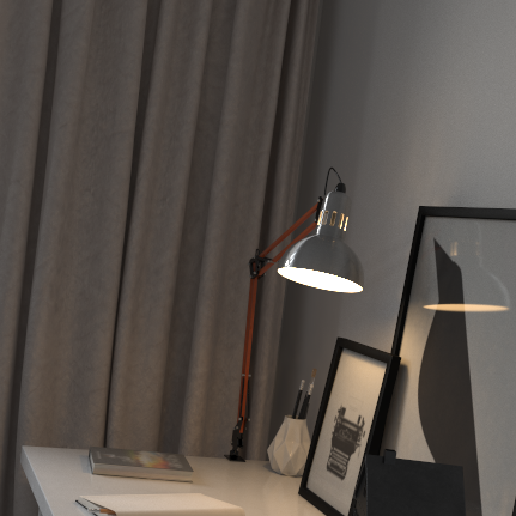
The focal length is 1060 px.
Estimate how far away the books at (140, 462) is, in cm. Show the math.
Opposite edges: (88, 459), (192, 468)
True span ≈ 22.0 cm
Apparent span = √((192 − 88)² + (468 − 459)²) = 104 px
Depth = focal length × true span ÷ apparent span = 1060 × 22.0 ÷ 104 = 224.2 cm
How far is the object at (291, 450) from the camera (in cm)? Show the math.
Opposite edges: (288, 416), (288, 476)
True span ≈ 13.4 cm
Apparent span = 476 − 416 = 60 px
Depth = focal length × true span ÷ apparent span = 1060 × 13.4 ÷ 60 = 236.7 cm
